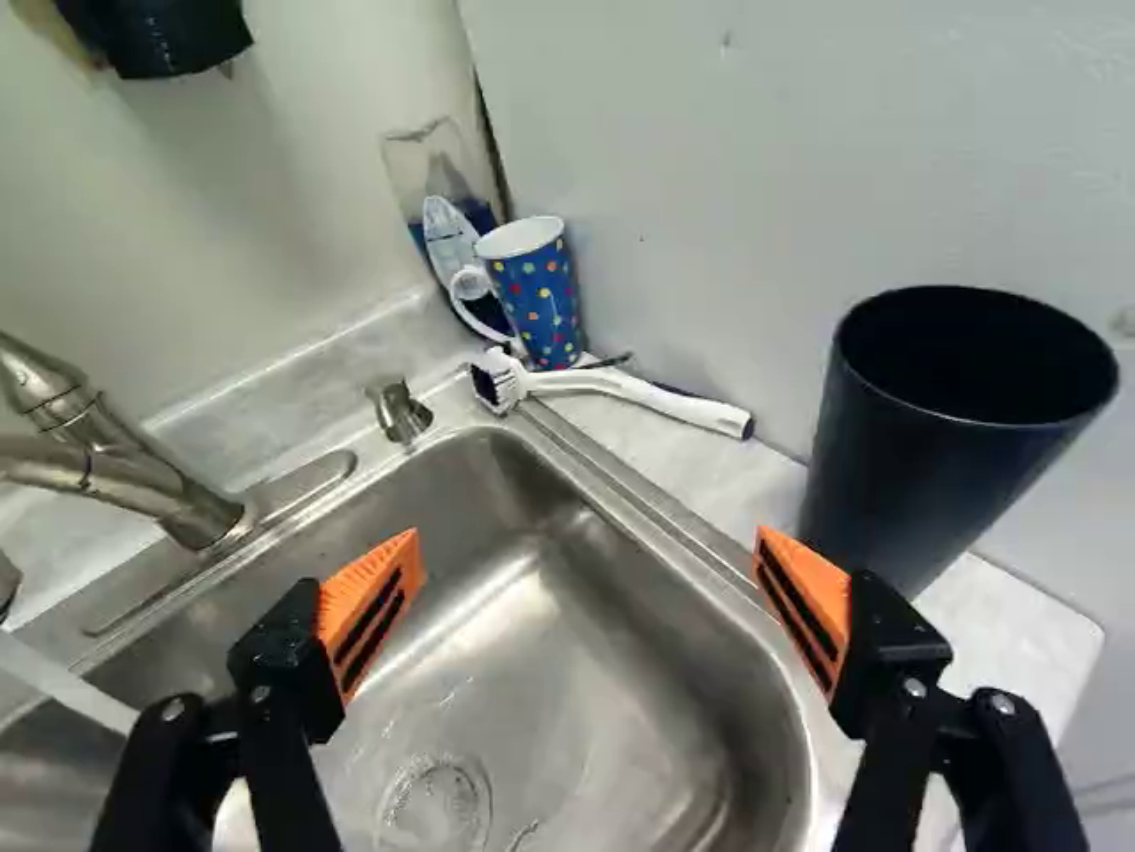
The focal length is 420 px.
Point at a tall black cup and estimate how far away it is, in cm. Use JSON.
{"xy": [960, 389], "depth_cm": 19.6}
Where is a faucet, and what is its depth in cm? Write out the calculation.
Location: (403, 418)
Edges: (375, 381), (418, 435)
Size in the image = √((418 - 375)² + (435 - 381)²) = 69 px
Real size ≈ 6.9 cm
Depth = focal length × real size / size in the image = 420 × 6.9 / 69 = 42.0 cm
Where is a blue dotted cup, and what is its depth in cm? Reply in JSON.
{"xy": [525, 256], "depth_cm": 38.0}
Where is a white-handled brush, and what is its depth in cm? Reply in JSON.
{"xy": [502, 382], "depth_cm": 42.3}
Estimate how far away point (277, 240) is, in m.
0.408
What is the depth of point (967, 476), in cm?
15.0
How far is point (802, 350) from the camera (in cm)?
28.4
